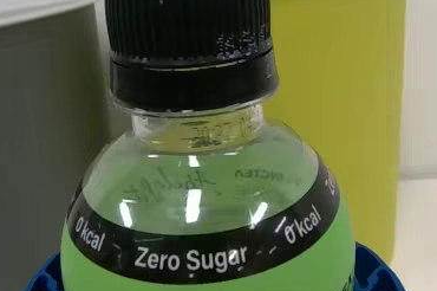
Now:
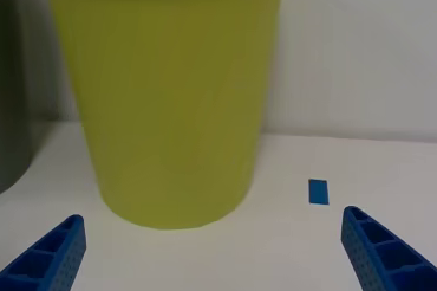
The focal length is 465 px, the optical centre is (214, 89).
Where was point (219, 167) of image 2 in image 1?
[363, 214]
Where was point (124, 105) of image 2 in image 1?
hidden
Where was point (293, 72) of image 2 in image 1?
[413, 101]
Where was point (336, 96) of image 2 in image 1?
out of view
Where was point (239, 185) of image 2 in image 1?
[386, 238]
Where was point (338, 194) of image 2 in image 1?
out of view
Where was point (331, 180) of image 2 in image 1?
out of view
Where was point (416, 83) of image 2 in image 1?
out of view
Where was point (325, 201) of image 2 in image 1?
out of view
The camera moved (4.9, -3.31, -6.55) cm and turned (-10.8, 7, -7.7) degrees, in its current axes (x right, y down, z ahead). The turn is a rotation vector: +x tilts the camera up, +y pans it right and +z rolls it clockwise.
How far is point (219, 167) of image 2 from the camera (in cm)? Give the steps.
Same point in image 1: (363, 214)
Lens distortion: small
With the camera's turn undone = (363, 214) rotated by (10.8, -7, 7.7) degrees = (287, 135)
Disparity in x = 287 − 219 = 68 px
Pixels from centre = 287 − 214 = 73 px
Depth = (focal length × move right − pixels from centre × move ahead) / disparity = (465 × 4.9 − 73 × (-6.55)) / 68 = (2278.5 − (-478.15)) / 68 = 2756.65 / 68 = 40.5 cm
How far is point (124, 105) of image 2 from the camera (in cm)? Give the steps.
Same point in image 1: hidden, so can't triangulate
Depth by eye ≈ 35.0 cm
